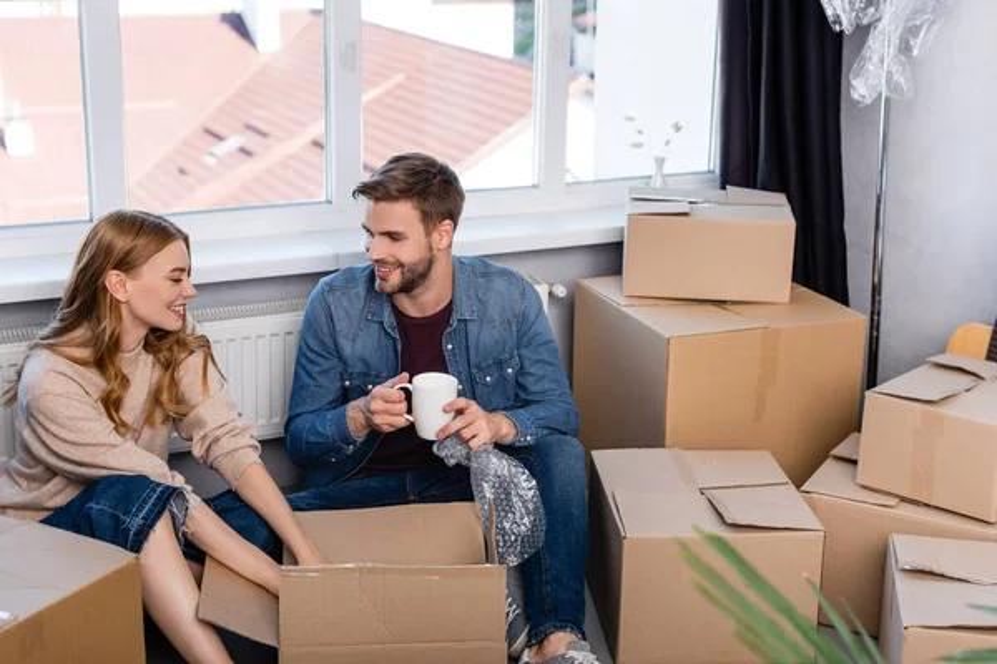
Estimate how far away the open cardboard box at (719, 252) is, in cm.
266.4
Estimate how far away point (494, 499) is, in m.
2.154
